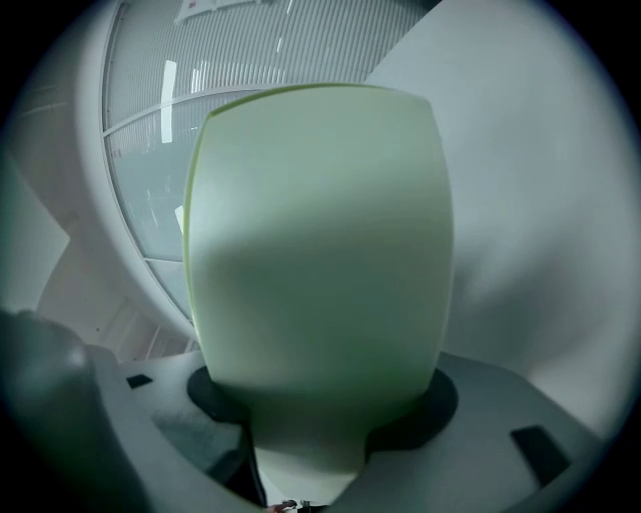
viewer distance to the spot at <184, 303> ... 1.3 m
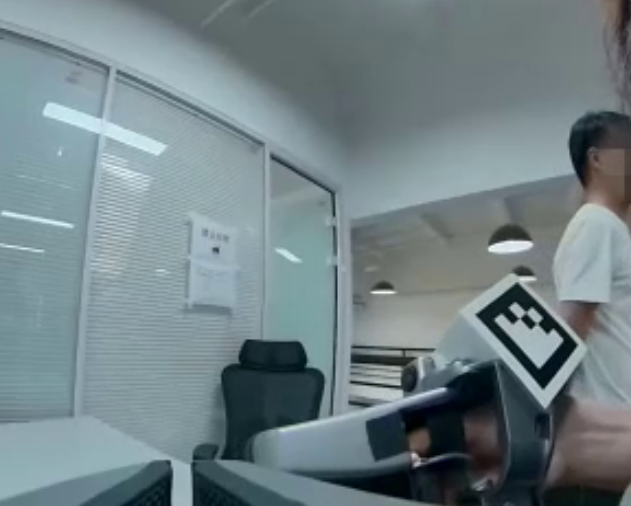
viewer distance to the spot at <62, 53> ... 1.1 m
